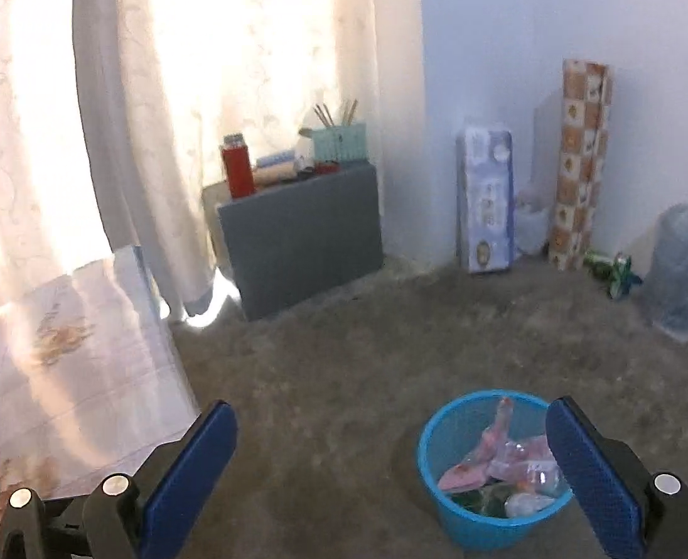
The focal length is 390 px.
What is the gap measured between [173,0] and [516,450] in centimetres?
136.7

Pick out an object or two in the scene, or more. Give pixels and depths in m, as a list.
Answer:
- blue bin (449, 507): 0.381 m

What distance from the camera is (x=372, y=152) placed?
52.40 inches

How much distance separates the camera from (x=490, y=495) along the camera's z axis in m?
0.432

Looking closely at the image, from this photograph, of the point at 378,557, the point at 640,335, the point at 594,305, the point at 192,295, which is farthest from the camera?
the point at 192,295

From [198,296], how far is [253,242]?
30.1cm

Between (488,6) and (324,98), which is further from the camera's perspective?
(324,98)

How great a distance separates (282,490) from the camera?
0.621m

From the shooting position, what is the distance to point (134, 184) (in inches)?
39.19

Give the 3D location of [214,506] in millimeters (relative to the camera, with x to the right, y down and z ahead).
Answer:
(-252, 409, 598)

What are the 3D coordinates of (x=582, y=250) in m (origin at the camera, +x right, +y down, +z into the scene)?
(0.829, -0.111, 1.173)

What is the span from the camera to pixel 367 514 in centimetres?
56.1

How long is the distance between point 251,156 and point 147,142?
0.402 metres

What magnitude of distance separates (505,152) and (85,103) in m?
1.287

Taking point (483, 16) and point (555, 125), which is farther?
point (555, 125)

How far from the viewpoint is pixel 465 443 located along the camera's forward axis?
0.533 meters

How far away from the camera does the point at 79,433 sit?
242mm

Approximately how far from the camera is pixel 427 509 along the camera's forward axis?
552 millimetres
